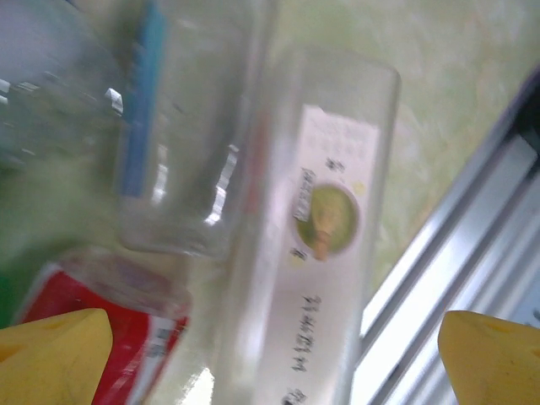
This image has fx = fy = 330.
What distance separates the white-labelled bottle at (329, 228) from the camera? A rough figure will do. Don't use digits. Thirteen centimetres
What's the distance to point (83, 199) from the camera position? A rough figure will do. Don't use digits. Sixteen centimetres
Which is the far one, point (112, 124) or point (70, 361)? Point (112, 124)
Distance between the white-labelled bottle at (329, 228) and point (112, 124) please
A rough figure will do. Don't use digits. Twelve centimetres
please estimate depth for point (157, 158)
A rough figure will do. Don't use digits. Thirteen centimetres
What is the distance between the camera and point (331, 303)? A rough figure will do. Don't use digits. Thirteen centimetres
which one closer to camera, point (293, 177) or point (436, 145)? Point (293, 177)
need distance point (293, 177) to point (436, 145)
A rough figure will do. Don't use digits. Thirteen centimetres
